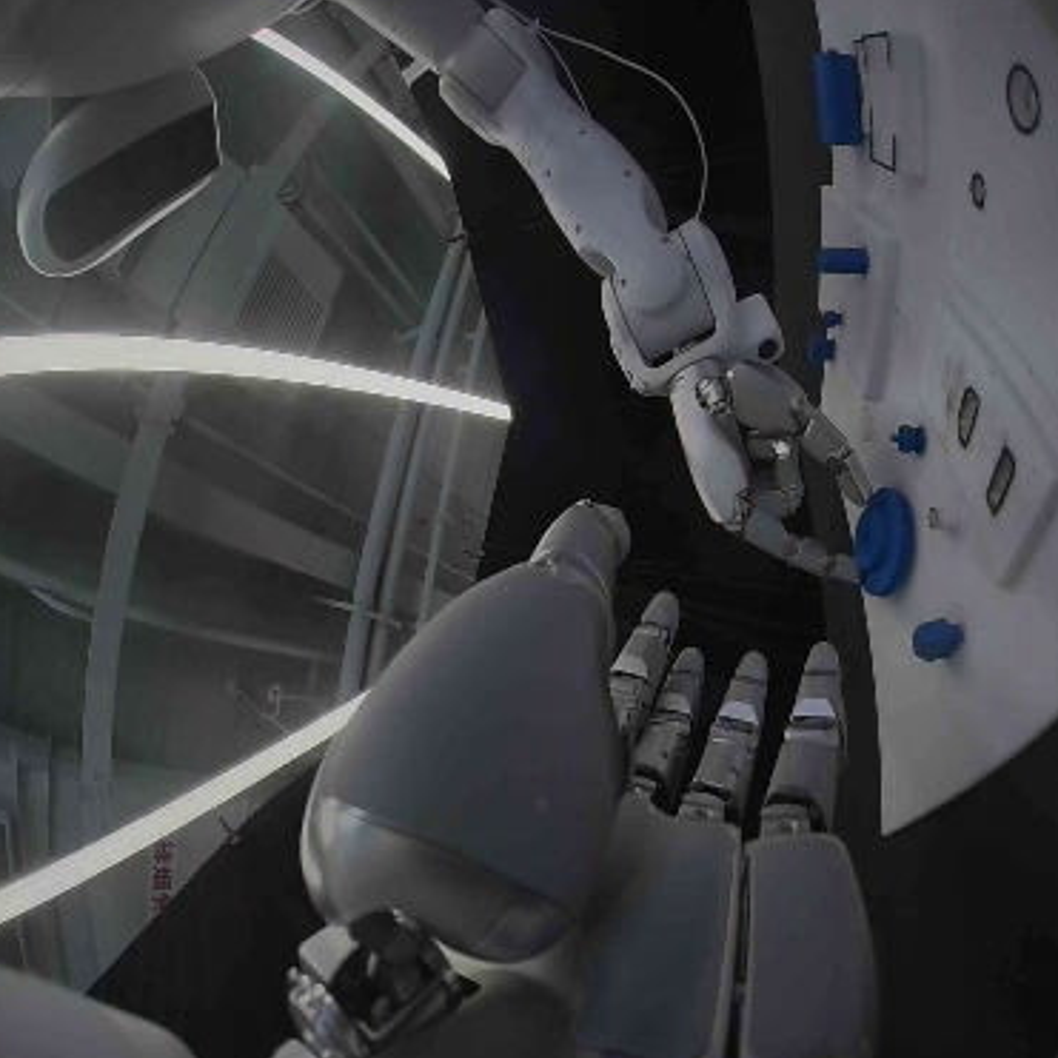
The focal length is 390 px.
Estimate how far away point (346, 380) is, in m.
1.518
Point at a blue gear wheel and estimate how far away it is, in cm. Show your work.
Position in the image: (885, 540)
Edges: (885, 489), (885, 594)
Size in pixels = 594 − 489 = 105 px
Actual size ≈ 5.0 cm
Distance from the camera = focal length × actual size ÷ size in pixels = 390 × 5.0 ÷ 105 = 18.6 cm
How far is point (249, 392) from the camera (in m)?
1.753
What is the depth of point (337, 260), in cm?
217.2
